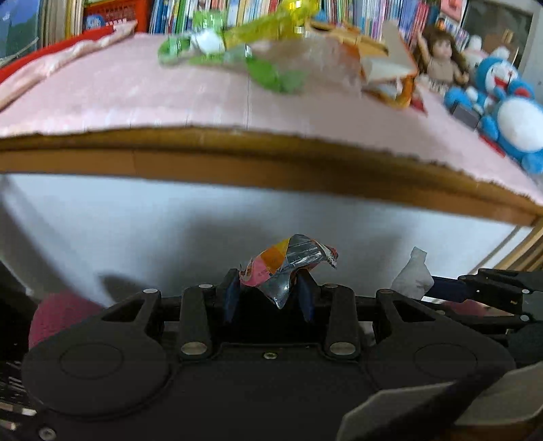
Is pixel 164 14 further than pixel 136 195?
Yes

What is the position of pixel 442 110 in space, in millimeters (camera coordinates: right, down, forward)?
(379, -228, 425)

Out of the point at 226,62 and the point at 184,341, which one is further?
the point at 226,62

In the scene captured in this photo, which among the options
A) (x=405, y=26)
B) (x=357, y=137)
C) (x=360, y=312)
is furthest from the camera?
(x=405, y=26)

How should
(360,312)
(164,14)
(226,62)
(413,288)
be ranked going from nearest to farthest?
(360,312) → (413,288) → (226,62) → (164,14)

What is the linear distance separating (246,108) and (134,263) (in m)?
0.310

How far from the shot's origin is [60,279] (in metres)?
0.416

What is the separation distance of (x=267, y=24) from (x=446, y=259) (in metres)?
0.514

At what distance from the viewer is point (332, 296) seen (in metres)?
0.093

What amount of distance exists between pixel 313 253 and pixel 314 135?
9.0 centimetres

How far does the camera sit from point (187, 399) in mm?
41

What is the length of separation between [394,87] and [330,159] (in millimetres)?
191

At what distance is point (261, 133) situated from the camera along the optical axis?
0.182 m

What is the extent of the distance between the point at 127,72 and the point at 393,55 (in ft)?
1.189

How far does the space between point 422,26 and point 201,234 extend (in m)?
0.924

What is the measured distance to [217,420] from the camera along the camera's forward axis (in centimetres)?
3.6

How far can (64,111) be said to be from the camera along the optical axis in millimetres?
160

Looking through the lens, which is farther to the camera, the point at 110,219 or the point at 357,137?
the point at 110,219

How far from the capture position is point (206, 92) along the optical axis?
0.680 feet

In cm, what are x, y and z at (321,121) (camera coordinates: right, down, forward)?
(4.4, -7.8, 20.2)

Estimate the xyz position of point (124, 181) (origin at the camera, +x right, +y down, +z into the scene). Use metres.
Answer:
(-0.161, -0.036, 0.247)

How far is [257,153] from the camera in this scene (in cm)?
19.9

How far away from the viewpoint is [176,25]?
1.794ft
